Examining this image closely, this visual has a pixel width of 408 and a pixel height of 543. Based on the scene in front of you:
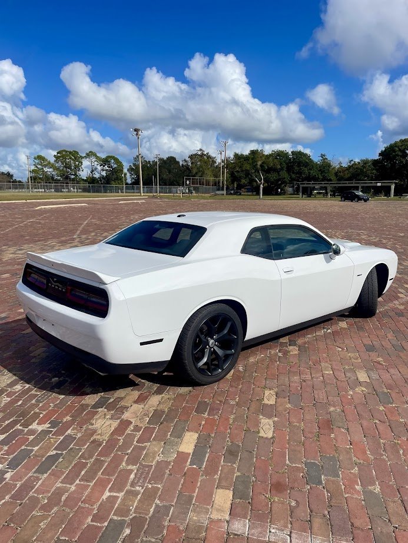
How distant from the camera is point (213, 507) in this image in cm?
224

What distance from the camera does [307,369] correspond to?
3861 millimetres

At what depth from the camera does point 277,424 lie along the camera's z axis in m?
2.99

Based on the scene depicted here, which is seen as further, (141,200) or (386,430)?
(141,200)

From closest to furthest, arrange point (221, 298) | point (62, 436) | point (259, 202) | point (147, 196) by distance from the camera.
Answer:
1. point (62, 436)
2. point (221, 298)
3. point (259, 202)
4. point (147, 196)

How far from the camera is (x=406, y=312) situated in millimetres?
5656

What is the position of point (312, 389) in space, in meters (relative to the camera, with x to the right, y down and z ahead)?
(0.96, 1.04, 3.50)

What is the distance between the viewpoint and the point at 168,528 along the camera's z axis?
2104 mm

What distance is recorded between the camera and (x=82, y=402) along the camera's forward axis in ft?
10.7

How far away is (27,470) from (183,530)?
1.09 meters

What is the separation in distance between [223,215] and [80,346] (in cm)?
216

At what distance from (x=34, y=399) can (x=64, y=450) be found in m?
0.80

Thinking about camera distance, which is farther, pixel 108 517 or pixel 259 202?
pixel 259 202

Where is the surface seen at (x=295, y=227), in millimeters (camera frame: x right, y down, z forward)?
(1019, -483, 4402)

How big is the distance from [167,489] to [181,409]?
830mm

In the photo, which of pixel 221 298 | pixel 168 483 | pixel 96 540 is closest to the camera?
pixel 96 540

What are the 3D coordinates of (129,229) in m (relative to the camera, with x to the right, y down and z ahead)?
(-0.82, -0.47, 4.41)

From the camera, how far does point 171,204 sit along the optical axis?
38469mm

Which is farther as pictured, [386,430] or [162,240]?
[162,240]

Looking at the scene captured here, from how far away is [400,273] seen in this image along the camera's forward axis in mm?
8156

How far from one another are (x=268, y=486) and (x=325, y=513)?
347mm

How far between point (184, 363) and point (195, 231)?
128 centimetres

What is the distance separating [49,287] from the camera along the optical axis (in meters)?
3.40
